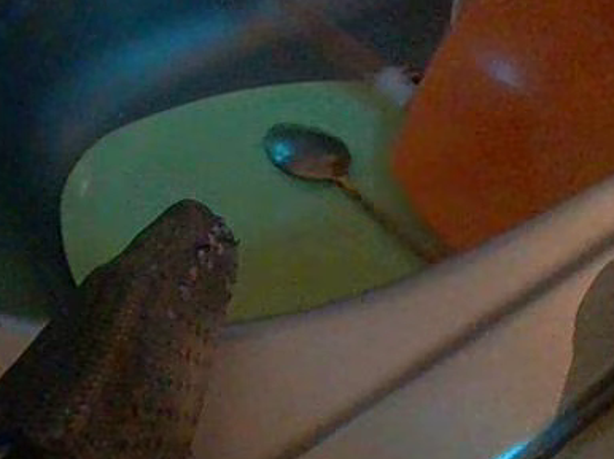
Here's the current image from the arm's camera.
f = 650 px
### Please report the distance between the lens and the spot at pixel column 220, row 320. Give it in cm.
9.1 cm

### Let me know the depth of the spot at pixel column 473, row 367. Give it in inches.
3.5 in

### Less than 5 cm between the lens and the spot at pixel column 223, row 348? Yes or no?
no

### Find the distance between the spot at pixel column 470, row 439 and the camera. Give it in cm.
8.3 cm

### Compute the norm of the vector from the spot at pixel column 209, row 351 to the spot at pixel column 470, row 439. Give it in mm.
36 mm

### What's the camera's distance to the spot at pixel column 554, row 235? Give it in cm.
10.4 cm

